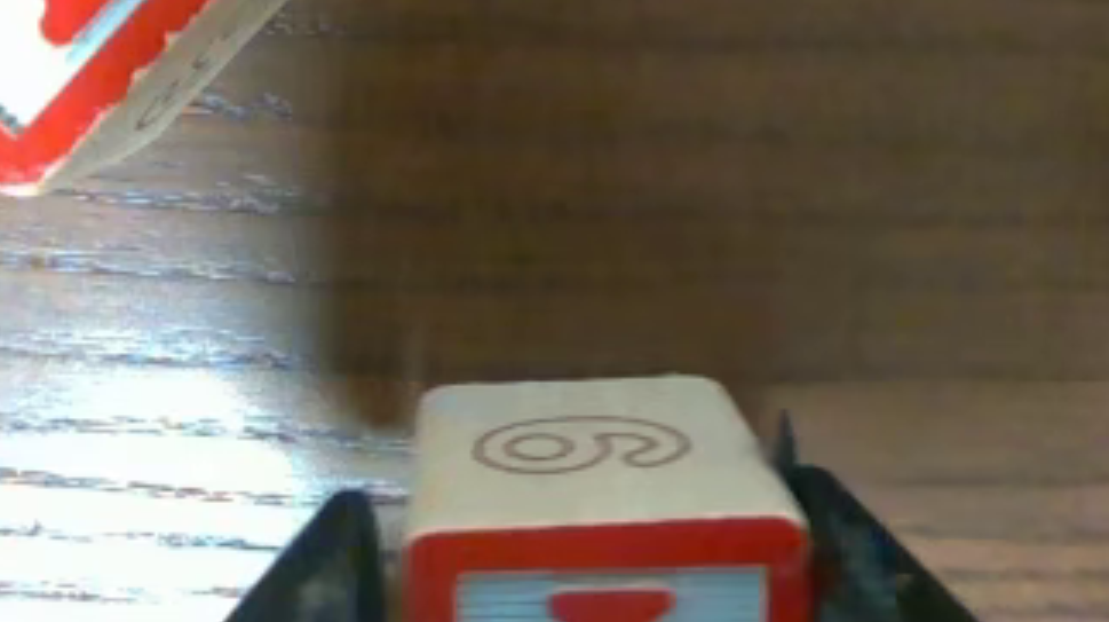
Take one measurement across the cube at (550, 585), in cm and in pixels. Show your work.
Actual span ≈ 2.9 cm
Endpoints: (406, 585), (808, 585)
Apparent span = 808 - 406 = 402 px
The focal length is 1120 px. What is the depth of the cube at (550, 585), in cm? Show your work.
Distance = focal length × actual span / apparent span = 1120 × 2.9 / 402 = 8.1 cm
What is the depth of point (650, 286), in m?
0.11
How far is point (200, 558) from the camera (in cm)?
11.0
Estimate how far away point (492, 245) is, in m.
0.11
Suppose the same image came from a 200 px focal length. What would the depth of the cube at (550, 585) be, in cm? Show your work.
Distance = focal length × actual span / apparent span = 200 × 2.9 / 402 = 1.4 cm
